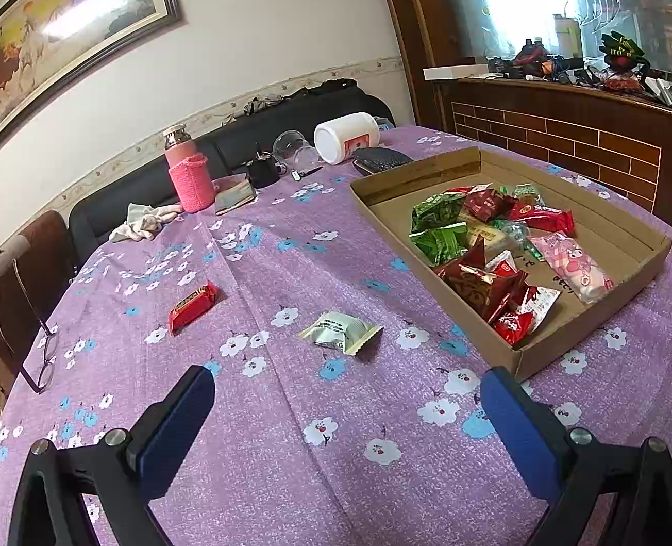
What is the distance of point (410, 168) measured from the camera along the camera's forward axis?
0.393 m

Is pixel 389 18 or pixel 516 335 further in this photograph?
pixel 389 18

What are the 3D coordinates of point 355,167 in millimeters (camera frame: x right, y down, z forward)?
(33, -183, 531)

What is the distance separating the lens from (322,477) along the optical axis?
5.83 inches

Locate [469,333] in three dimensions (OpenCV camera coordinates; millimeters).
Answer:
(88, 40, 194)

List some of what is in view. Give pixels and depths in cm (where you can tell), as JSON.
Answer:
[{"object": "shallow brown cardboard tray", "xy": [623, 232]}, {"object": "small red wrapped bar", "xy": [191, 305], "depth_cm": 30.1}, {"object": "long bright red packet", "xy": [540, 213], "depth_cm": 26.0}, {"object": "knitted sleeve", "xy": [188, 171], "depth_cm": 56.6}, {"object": "purple flowered cloth", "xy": [299, 470], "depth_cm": 15.5}, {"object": "pale green-and-white packet", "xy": [340, 330], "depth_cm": 21.2}]

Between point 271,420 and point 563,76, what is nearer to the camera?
point 271,420

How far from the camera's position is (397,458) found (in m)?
0.147

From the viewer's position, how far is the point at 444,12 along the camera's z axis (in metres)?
1.071

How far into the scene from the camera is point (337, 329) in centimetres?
21.3

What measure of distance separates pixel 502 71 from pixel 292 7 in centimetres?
118.1

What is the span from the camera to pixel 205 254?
1.341ft

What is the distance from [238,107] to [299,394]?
1.731 metres

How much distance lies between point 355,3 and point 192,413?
2.074 metres

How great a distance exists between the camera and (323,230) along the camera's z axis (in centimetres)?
37.6

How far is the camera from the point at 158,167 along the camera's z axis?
1.381 meters

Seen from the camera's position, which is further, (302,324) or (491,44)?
(491,44)

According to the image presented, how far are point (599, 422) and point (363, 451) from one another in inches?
5.48
